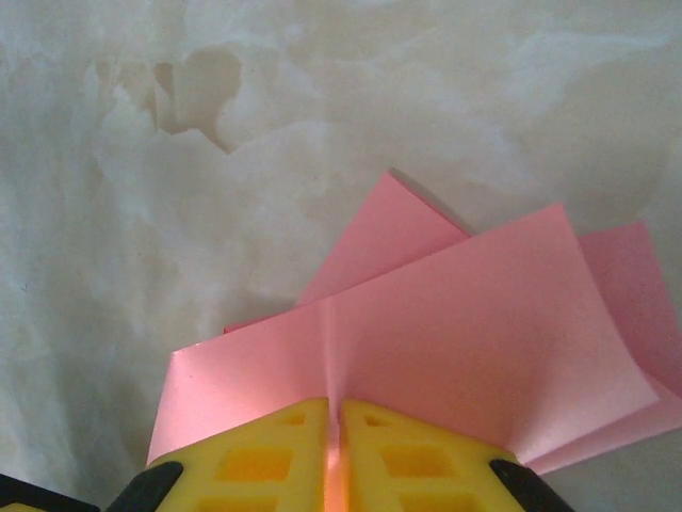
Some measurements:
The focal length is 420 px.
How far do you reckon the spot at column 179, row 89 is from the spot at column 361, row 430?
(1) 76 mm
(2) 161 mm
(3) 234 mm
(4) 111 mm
4

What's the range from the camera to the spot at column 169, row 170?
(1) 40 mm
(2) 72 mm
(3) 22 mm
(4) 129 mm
4

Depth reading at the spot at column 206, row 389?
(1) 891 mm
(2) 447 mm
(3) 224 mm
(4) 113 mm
4

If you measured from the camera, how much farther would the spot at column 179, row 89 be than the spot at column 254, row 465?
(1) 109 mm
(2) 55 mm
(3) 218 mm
2

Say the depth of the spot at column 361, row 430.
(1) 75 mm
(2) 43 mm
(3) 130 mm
1

